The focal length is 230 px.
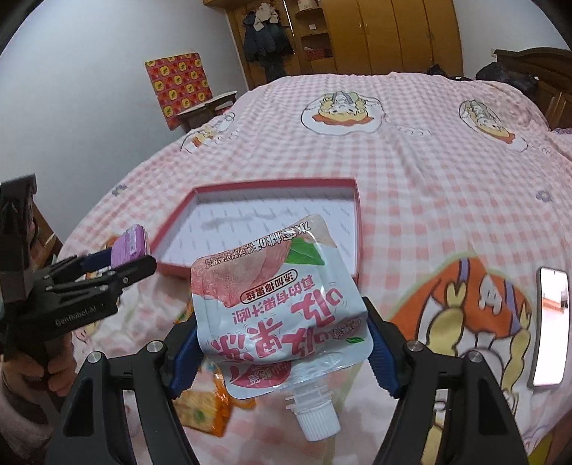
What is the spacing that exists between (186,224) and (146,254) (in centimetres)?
19.4

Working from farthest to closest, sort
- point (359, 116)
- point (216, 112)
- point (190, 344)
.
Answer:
1. point (216, 112)
2. point (359, 116)
3. point (190, 344)

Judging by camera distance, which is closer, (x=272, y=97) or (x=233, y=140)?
(x=233, y=140)

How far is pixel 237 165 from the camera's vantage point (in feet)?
1.644

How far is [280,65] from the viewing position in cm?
265.5

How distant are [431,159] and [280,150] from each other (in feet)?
1.130

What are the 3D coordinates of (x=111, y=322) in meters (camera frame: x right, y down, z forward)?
(-0.274, 0.137, 0.259)

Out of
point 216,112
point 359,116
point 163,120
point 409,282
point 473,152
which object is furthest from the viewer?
point 216,112

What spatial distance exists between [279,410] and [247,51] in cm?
368.8

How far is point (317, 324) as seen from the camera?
80 millimetres

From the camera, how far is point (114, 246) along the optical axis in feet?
0.609

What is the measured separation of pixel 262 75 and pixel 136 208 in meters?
3.378

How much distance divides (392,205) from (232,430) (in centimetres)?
33.4

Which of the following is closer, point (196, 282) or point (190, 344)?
point (190, 344)

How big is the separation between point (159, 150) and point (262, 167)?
184.0 centimetres

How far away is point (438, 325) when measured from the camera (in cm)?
16.8

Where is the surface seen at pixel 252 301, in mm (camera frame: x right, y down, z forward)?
(-14, 28, 89)

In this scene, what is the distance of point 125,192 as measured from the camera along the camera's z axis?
54.8 centimetres

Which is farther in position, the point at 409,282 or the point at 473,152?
the point at 473,152

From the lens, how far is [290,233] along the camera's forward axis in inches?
4.15

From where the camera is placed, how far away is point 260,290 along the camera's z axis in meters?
0.092

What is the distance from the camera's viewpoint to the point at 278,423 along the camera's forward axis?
0.149 m

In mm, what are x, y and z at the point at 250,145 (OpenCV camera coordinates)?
(-95, -233, 574)
